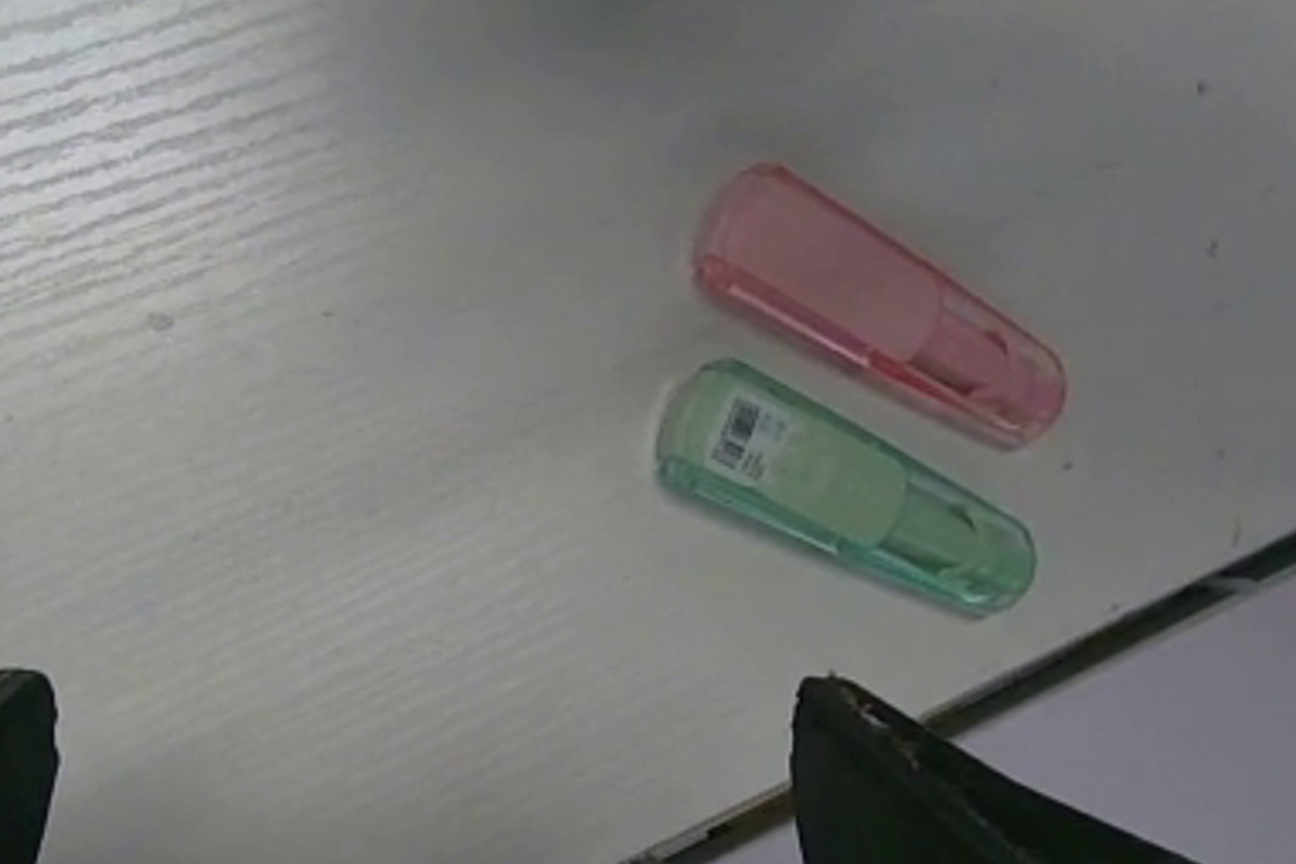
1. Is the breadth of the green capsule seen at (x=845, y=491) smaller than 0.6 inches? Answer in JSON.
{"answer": false}
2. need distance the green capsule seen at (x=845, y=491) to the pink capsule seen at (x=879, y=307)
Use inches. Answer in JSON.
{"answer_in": 1.5}
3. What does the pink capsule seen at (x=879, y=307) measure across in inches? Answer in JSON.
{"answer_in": 1.1}
